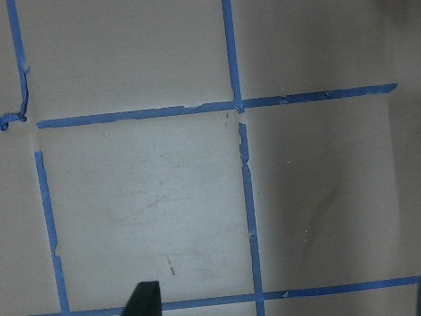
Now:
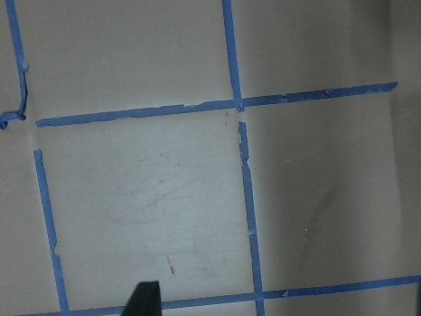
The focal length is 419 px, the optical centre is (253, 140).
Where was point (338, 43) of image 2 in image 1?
[337, 45]
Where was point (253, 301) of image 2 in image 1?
[253, 302]
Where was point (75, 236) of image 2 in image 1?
[76, 237]
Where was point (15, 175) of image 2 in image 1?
[16, 176]
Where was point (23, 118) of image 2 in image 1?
[24, 119]
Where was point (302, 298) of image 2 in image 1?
[302, 299]
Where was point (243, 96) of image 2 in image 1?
[243, 97]
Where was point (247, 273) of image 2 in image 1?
[248, 274]
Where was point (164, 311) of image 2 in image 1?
[165, 311]
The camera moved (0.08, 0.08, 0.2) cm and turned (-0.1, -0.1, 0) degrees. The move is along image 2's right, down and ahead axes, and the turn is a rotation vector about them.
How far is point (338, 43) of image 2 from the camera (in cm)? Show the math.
Match in image 1: (337, 45)
Lens distortion: small
Without the rotation = (337, 45) rotated by (0.1, 0.1, 0) degrees = (338, 44)
Shift in y = 44 − 43 = 1 px, too small to triangulate
Depth ≈ 47.7 cm
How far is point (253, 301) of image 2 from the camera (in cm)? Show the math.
Match in image 1: (253, 302)
Lens distortion: small
Without the rotation = (253, 302) rotated by (0.1, 0.1, 0) degrees = (254, 301)
Shift in x = 254 − 253 = 1 px, too small to triangulate
Depth ≈ 51.9 cm
